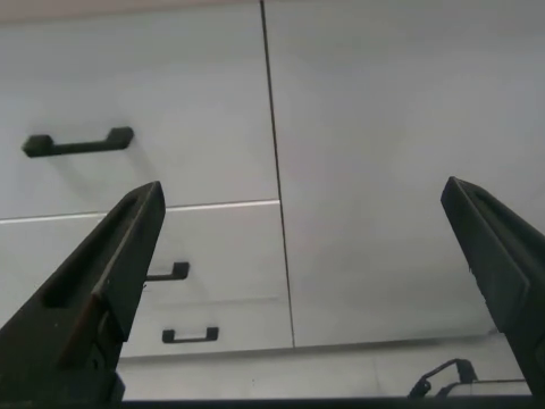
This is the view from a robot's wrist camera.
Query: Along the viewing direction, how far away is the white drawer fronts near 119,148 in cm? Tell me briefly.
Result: About 34.3 centimeters.
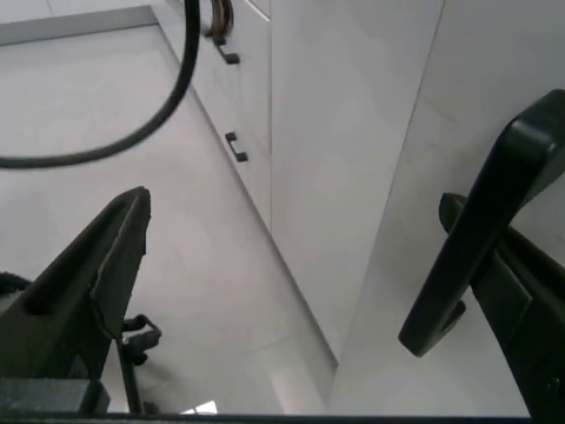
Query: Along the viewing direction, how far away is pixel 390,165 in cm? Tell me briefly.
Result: About 33.5 centimeters.
